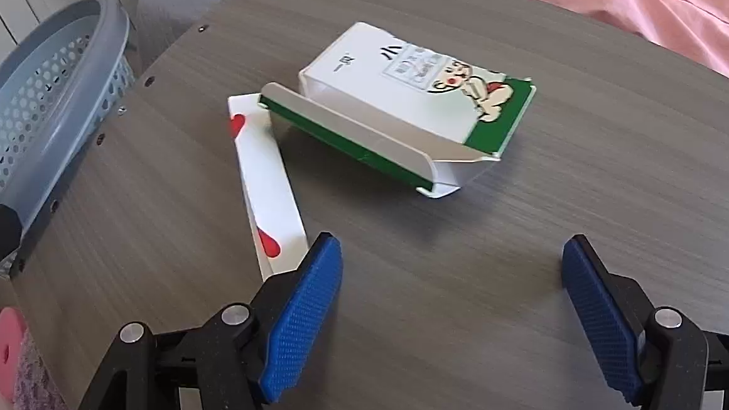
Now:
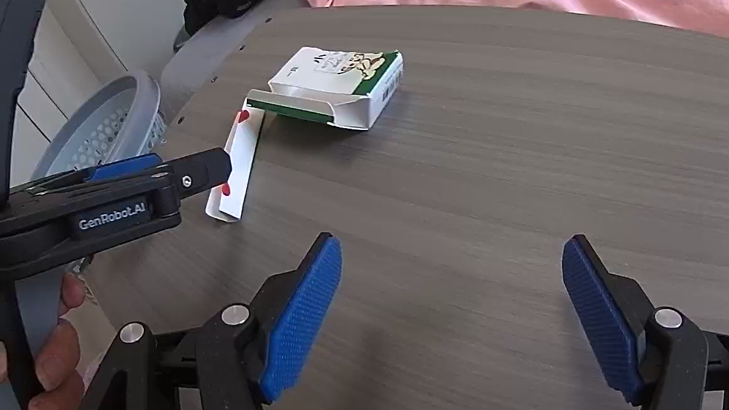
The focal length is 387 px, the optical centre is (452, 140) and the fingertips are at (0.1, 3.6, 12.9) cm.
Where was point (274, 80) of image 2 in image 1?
[308, 71]
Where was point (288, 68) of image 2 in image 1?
[335, 56]
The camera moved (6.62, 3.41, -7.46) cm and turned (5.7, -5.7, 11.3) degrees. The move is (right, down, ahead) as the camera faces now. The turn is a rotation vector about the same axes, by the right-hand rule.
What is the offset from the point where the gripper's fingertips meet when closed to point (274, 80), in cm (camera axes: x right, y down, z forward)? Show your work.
In image 1: (308, 71)
Lens distortion: too large to triangulate
Depth by eye ≈ 21.4 cm
Right of the camera ≈ -10.8 cm
Down from the camera ≈ -3.7 cm
From the fingertips = (right, down, depth) - fingertips = (-10.8, -3.7, 21.4) - (0.1, 3.6, 12.9) = (-10.9, -7.3, 8.5) cm
Would closing now pinch that exact spot? no
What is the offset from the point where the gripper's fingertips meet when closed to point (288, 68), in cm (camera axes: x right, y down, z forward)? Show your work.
In image 1: (335, 56)
Lens distortion: too large to triangulate
Depth by eye ≈ 21.9 cm
Right of the camera ≈ -10.1 cm
Down from the camera ≈ -4.4 cm
From the fingertips = (right, down, depth) - fingertips = (-10.1, -4.4, 21.9) - (0.1, 3.6, 12.9) = (-10.2, -8.0, 9.0) cm
Would closing now pinch that exact spot? no
